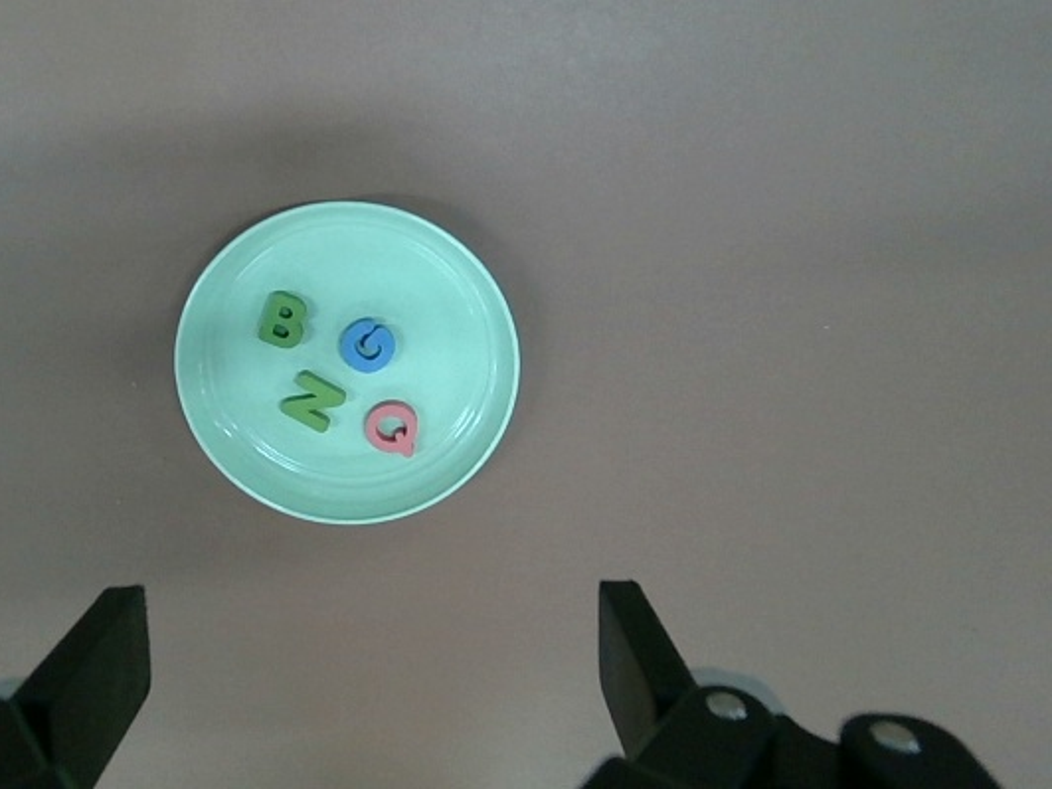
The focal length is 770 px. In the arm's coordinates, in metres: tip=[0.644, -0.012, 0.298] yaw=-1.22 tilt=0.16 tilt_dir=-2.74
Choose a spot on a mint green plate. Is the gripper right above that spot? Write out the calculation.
Mint green plate: pixel (354, 260)
Where the gripper would land: (394, 282)
Gap right in the image ≈ -0.023 m
Gap up in the image ≈ 0.014 m
Image right, in the arm's axes = (cos(yaw), sin(yaw)) = (cos(-1.22), sin(-1.22)) = (0.344, -0.939)
Image up, in the arm's axes = (-sin(yaw), cos(yaw)) = (0.939, 0.344)
Move = gap right * image right + gap up * image up = -0.023 * (0.344, -0.939) + 0.014 * (0.939, 0.344) = (0.005, 0.026) m
New position = tip + move = (0.644, -0.012) + (0.005, 0.026) = (0.649, 0.014) m
Distance to move = sqrt(0.005^2 + 0.026^2) = 0.026 m
Lined up (within 0.02 m)? 0.026 >= 0.02, so no
